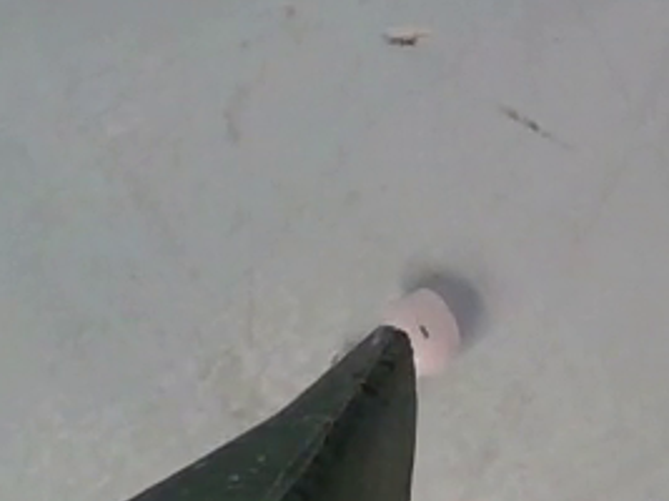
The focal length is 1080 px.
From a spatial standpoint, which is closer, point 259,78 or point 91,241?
point 259,78

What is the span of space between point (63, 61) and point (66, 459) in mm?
96

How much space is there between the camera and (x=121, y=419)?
0.271 metres

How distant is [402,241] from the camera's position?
0.775ft

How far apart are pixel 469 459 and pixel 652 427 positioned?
0.138 ft

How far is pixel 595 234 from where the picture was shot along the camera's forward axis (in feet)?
0.724

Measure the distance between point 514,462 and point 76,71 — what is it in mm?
131

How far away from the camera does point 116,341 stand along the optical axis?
0.267 meters

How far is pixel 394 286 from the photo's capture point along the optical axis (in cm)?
23.9

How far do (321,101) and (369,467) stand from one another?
13.3 cm

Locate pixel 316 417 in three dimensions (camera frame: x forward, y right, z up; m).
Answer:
(0.111, -0.001, -0.017)

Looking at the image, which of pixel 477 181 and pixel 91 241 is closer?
pixel 477 181

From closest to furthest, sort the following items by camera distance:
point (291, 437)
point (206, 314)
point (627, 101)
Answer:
1. point (291, 437)
2. point (627, 101)
3. point (206, 314)

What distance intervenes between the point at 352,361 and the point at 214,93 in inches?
4.92

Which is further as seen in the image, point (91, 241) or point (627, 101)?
point (91, 241)

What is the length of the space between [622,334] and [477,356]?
0.107ft

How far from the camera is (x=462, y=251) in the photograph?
0.232m

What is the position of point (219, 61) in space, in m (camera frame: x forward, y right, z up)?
(0.242, -0.024, 0.041)

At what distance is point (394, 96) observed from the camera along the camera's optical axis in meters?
0.230

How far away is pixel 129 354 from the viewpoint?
26.6cm

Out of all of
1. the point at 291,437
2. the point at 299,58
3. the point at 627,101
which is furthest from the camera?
the point at 299,58

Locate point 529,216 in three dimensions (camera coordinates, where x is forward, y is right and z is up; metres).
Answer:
(0.225, 0.041, 0.007)

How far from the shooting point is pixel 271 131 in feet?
0.792
